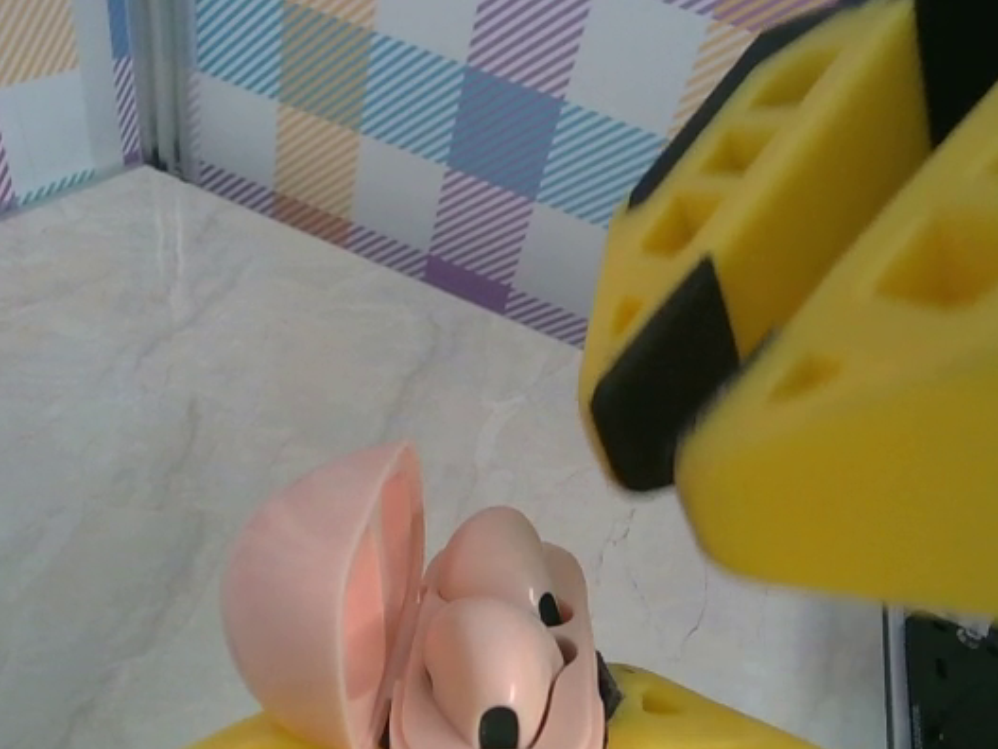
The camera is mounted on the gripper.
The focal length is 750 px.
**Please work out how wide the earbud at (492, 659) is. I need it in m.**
roughly 0.013 m

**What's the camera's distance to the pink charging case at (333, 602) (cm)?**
It's 6.0 cm away.

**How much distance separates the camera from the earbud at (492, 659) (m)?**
I'd estimate 0.067 m.

